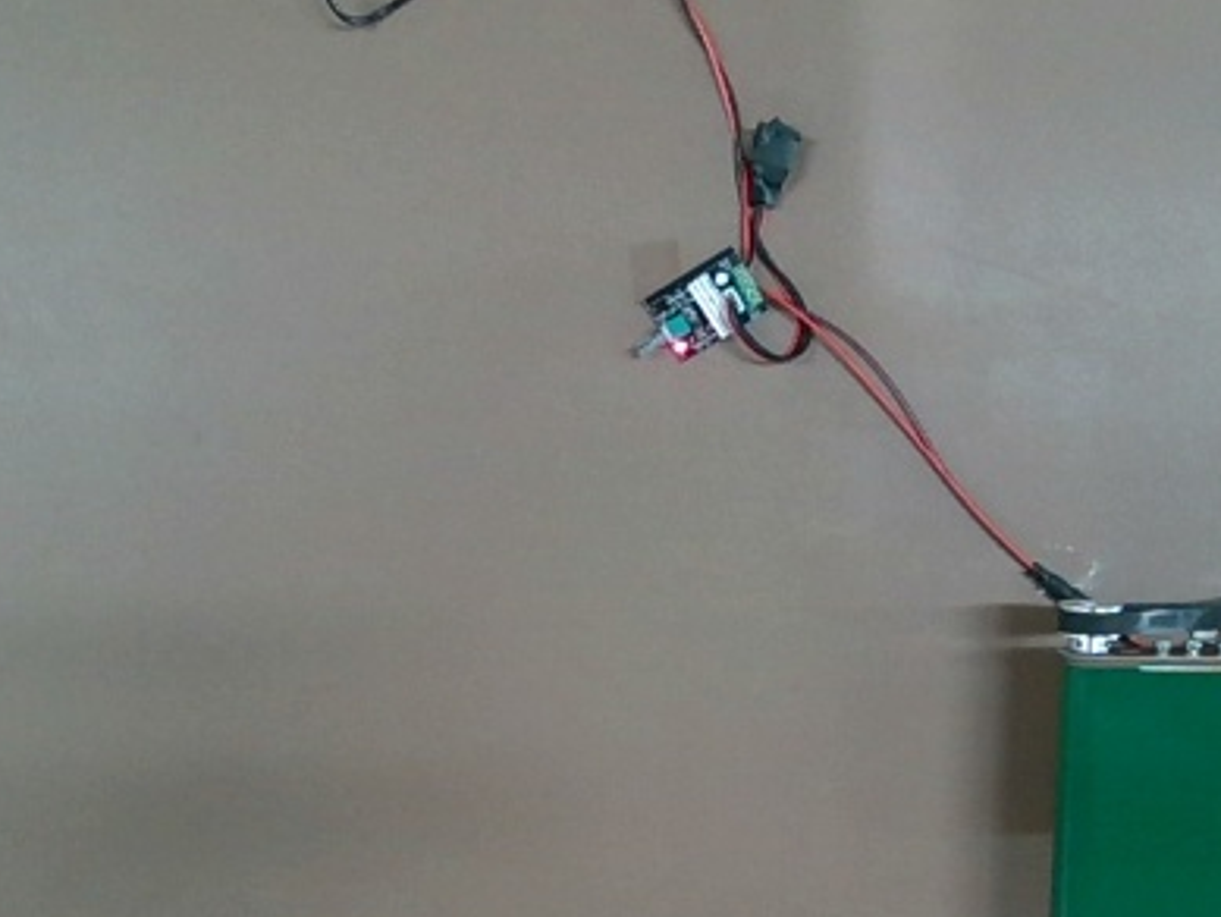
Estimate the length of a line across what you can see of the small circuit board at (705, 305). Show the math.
Physical span ≈ 6.3 cm
Opposite edges: (639, 346), (752, 278)
Span in pixels = sqrt((752 - 639)^2 + (346 - 278)^2) = 132 px
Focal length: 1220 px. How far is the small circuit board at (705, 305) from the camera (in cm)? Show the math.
Depth = focal length * physical span / span in pixels = 1220 * 6.3 / 132 = 58.2 cm
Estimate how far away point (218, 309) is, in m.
0.58
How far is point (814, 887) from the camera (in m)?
0.62
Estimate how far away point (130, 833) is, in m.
0.61
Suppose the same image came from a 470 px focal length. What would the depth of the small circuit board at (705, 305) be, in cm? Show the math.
Depth = focal length * physical span / span in pixels = 470 * 6.3 / 132 = 22.4 cm
